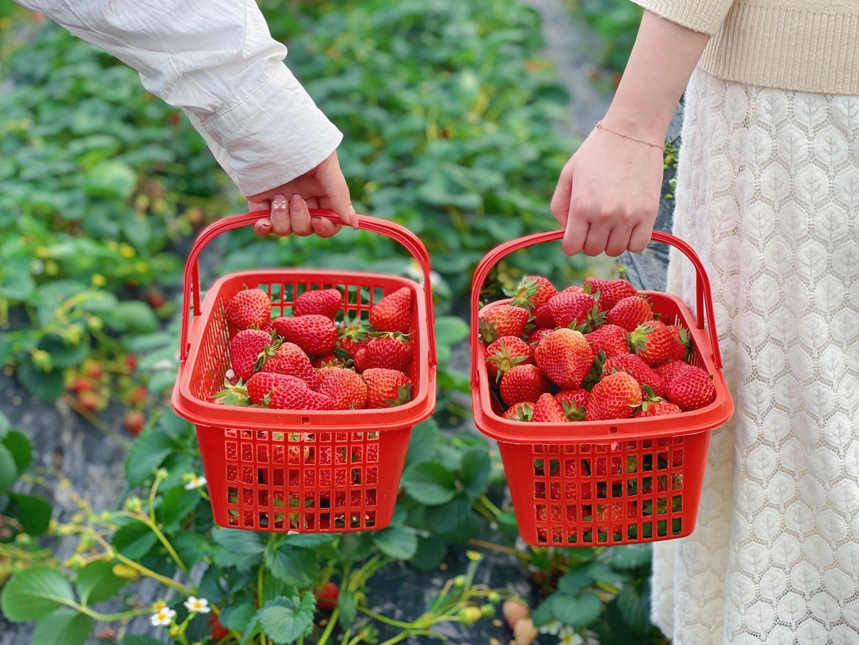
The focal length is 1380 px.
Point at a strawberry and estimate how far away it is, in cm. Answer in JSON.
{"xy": [284, 393], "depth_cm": 104.8}
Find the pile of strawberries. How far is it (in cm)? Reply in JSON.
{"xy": [588, 355], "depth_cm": 107.0}
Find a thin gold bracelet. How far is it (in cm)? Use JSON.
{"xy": [629, 137], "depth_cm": 100.1}
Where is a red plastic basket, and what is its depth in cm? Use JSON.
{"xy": [299, 441], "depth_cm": 100.7}
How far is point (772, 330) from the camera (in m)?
1.057
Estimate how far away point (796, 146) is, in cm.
101.2
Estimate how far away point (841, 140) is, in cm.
100.5
